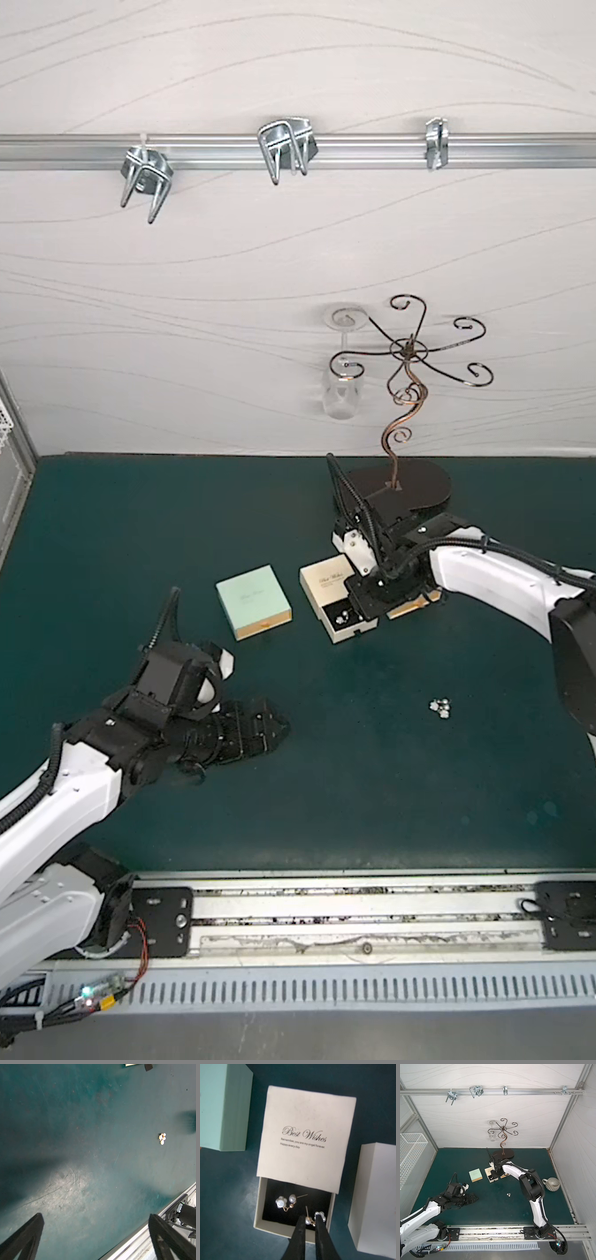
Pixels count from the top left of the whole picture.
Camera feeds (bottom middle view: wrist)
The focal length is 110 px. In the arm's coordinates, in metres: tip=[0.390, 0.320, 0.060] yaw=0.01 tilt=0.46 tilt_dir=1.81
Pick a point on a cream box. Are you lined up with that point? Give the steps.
Cream box: pixel (306, 1123)
Spot straight below the gripper: (312, 1208)
Offset right in the image: about -0.006 m
Offset up in the image: about 0.084 m
Image right, in the arm's axes = (cos(yaw), sin(yaw)) = (cos(0.01), sin(0.01)) = (1.000, 0.010)
Image up, in the arm's axes = (-sin(yaw), cos(yaw)) = (-0.010, 1.000)
Move = offset right * image right + offset up * image up = -0.006 * (1.000, 0.010) + 0.084 * (-0.010, 1.000) = (-0.007, 0.084) m
Goal = tip + move = (0.390, 0.320) + (-0.007, 0.084) = (0.383, 0.404) m
Distance to move = sqrt((-0.007)^2 + 0.084^2) = 0.084 m
Lined up (within 0.02 m)? 0.084 >= 0.02, so no
